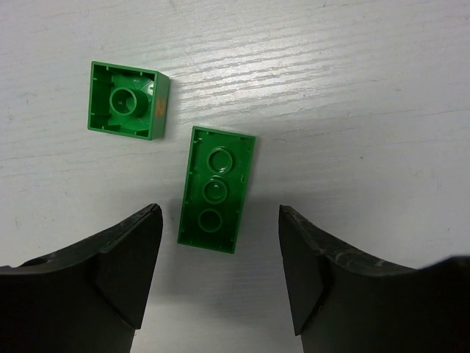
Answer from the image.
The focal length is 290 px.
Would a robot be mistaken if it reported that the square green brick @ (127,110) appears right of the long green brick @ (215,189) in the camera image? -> Yes.
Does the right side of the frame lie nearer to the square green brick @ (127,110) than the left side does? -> No.
